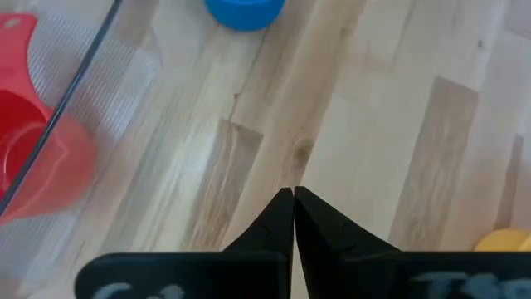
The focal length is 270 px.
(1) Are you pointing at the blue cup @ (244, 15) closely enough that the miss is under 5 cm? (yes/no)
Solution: no
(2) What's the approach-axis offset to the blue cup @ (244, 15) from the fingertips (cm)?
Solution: roughly 14.1 cm
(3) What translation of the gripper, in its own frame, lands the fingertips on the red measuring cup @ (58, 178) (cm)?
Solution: left 14.8 cm / down 2.0 cm / forward 6.1 cm
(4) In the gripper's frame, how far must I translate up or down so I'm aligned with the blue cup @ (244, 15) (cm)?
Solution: up 8.5 cm
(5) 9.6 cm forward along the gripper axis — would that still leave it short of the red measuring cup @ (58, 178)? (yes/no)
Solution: no
